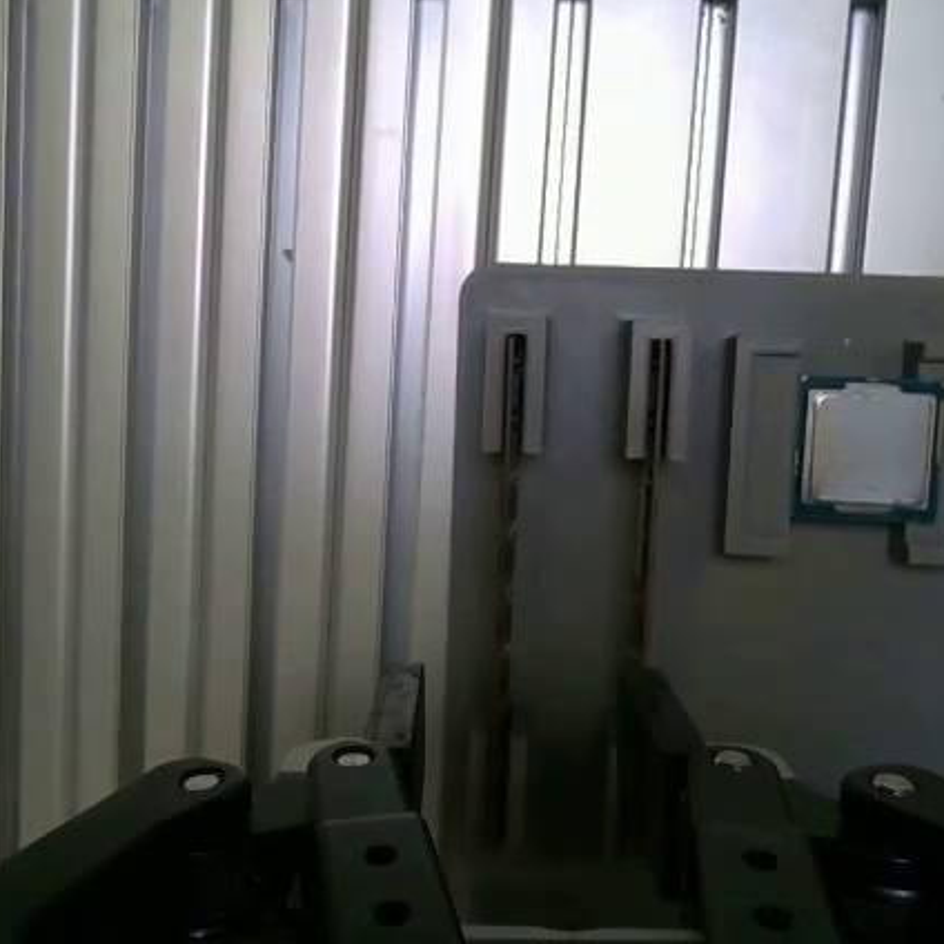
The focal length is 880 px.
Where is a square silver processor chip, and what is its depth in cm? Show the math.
Position in the image: (869, 433)
Endpoints: (805, 442), (934, 451)
Size in pixels = sqrt((934 - 805)^2 + (451 - 442)^2) = 129 px
Physical size: about 3.2 cm
Depth = focal length * physical size / size in pixels = 880 * 3.2 / 129 = 21.8 cm
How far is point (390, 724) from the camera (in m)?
0.13
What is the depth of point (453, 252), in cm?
24.6
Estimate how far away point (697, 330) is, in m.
0.23
